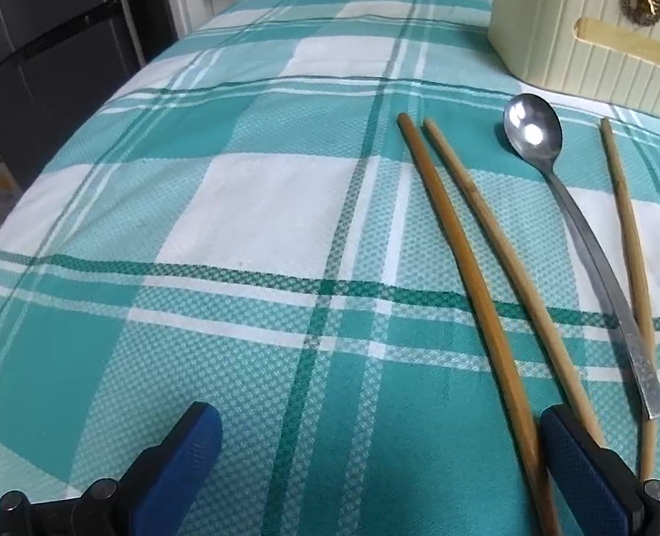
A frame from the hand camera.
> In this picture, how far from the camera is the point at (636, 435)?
Its depth is about 9 centimeters.
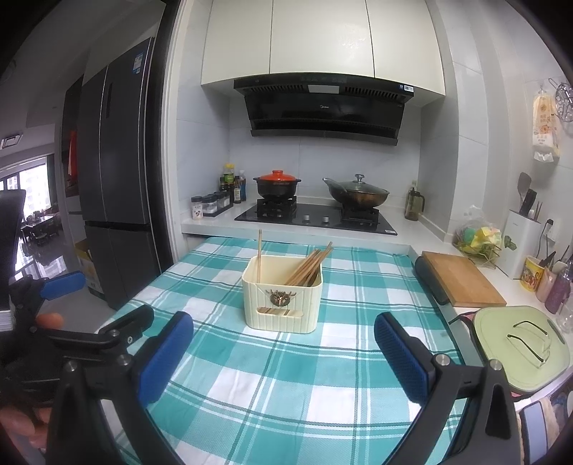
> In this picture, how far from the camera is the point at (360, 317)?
Its depth is about 49 centimeters.
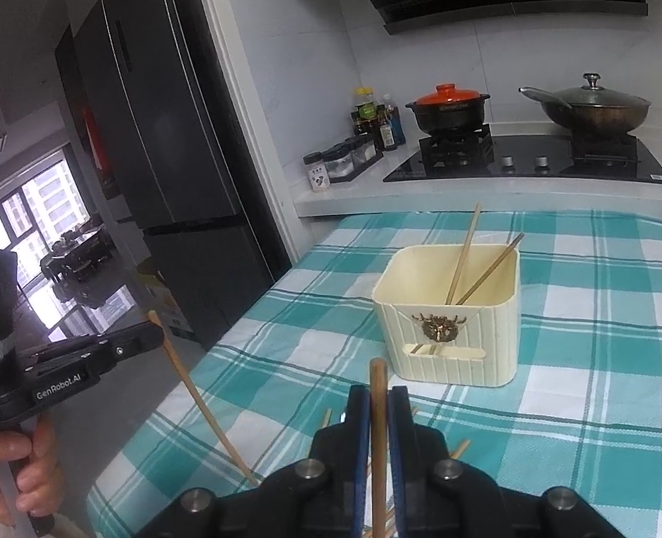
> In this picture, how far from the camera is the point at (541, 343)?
Its depth is about 41 centimeters.
